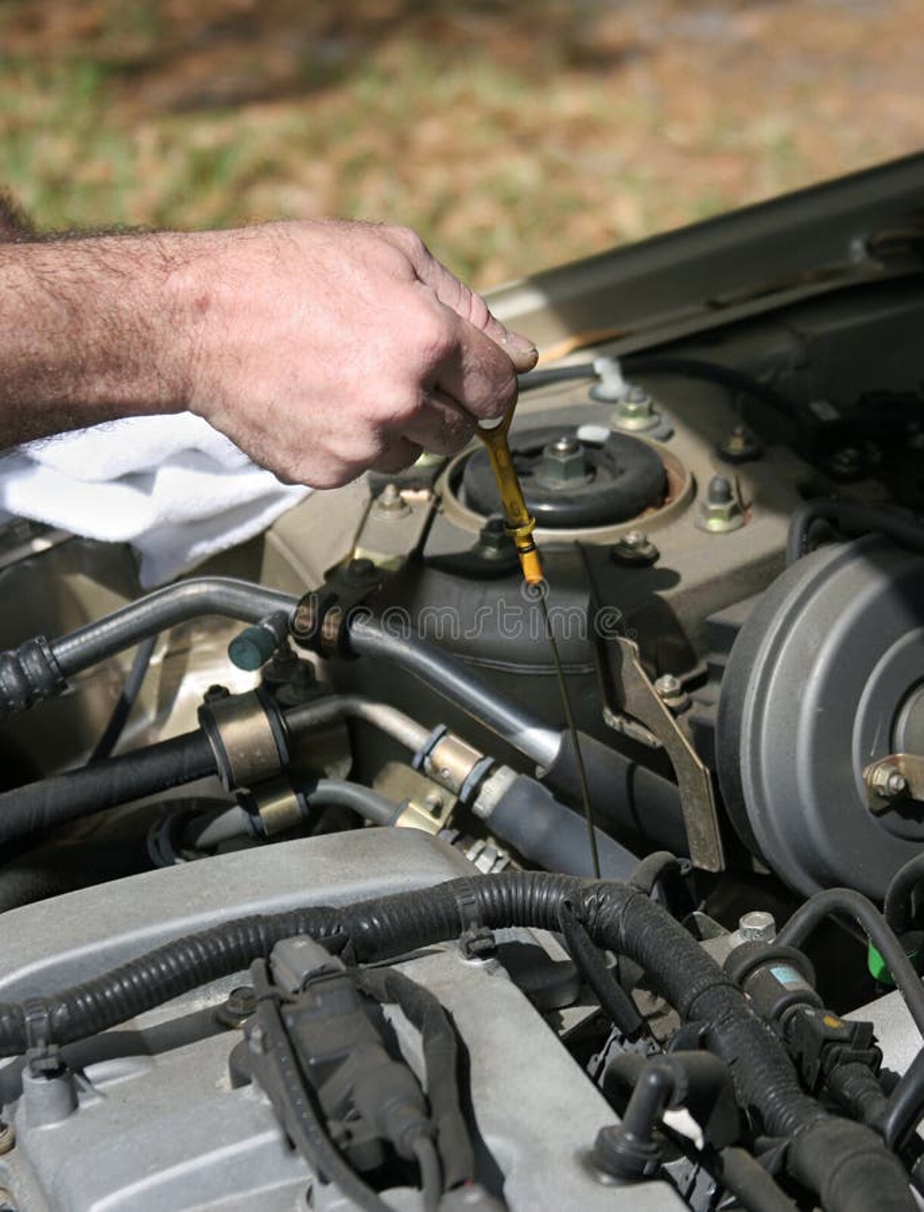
* **straight-line distance the metal pipe at (457, 688) to the hose clamp at (245, 738):** 93mm
* **breadth of the metal pipe at (457, 688):** 14mm
